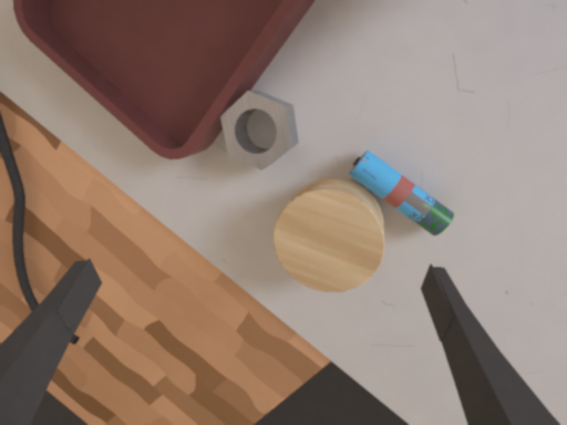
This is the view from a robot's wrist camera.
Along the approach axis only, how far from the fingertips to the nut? 81 millimetres
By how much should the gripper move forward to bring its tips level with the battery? 52 millimetres
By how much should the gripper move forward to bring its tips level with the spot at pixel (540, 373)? 15 millimetres
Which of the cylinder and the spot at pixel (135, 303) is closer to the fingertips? the cylinder
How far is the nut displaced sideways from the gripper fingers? 15 millimetres left
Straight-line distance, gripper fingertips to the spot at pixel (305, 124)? 88 millimetres
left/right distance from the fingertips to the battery 60 millimetres right
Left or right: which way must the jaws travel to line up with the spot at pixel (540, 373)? right
